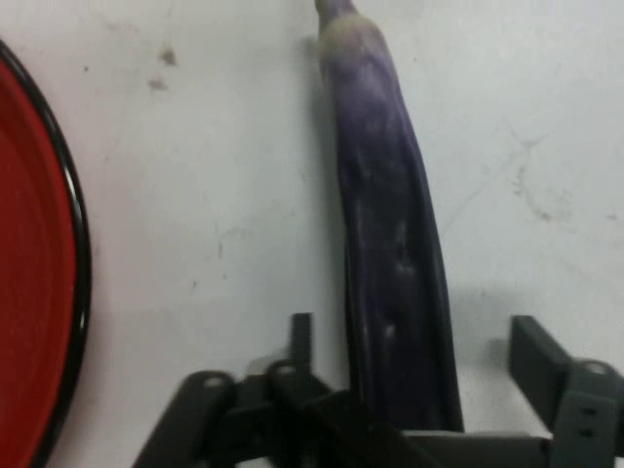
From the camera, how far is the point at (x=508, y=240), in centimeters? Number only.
20.5
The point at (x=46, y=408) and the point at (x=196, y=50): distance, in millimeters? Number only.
136
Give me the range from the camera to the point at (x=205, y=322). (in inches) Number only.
8.2
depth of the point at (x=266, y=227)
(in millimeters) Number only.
212
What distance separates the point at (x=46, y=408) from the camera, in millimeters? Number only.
193
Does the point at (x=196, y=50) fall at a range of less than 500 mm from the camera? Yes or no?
yes
